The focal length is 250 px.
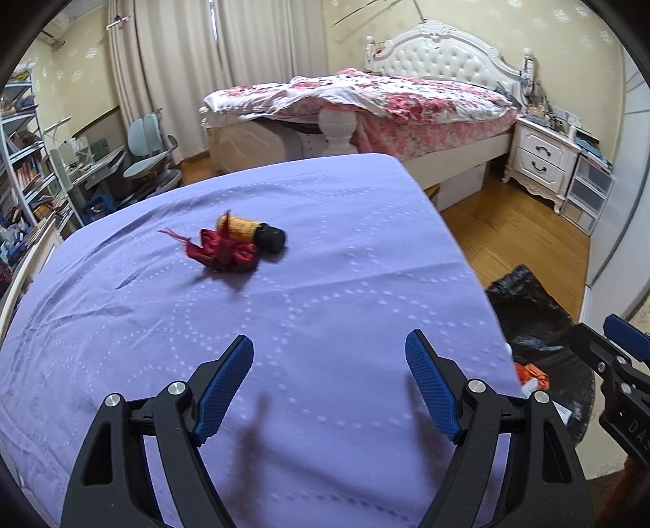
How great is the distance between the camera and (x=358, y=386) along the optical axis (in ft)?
0.399

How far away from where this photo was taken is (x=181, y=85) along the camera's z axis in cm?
164.3

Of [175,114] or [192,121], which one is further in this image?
[192,121]

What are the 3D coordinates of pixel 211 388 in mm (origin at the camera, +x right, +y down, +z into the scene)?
(-40, 40, 74)

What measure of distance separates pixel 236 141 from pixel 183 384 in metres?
1.472

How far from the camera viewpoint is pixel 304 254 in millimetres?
197

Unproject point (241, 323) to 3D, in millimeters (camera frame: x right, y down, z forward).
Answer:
(-57, 33, 158)

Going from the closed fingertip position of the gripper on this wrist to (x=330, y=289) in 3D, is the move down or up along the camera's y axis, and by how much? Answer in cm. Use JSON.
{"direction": "up", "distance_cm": 2.4}

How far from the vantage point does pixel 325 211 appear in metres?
0.236

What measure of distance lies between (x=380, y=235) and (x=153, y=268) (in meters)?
0.224

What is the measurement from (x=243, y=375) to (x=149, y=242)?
0.796 ft

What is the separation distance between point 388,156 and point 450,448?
0.347 metres

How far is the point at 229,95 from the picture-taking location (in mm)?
1293

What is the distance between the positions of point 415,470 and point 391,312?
0.095m

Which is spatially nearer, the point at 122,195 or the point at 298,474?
the point at 298,474

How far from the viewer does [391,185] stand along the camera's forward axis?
0.258 metres

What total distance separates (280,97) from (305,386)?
842 mm

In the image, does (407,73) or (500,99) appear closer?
(500,99)

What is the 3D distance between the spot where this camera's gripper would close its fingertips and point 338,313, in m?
0.027

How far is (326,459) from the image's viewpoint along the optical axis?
9.6 centimetres

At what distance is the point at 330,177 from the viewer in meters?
0.287

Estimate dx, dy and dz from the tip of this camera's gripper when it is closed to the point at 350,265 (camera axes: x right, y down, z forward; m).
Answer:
(0.018, -0.040, 0.052)

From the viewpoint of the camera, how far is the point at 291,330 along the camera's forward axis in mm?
151

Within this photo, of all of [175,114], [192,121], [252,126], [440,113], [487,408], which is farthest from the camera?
[192,121]

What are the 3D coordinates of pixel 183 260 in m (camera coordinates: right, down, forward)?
(-0.139, -0.013, 0.214)

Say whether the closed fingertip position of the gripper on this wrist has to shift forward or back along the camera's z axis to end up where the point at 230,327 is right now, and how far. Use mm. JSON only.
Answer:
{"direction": "forward", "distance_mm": 26}

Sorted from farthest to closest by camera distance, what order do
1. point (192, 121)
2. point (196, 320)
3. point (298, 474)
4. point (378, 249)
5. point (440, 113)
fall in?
point (192, 121) → point (440, 113) → point (378, 249) → point (196, 320) → point (298, 474)
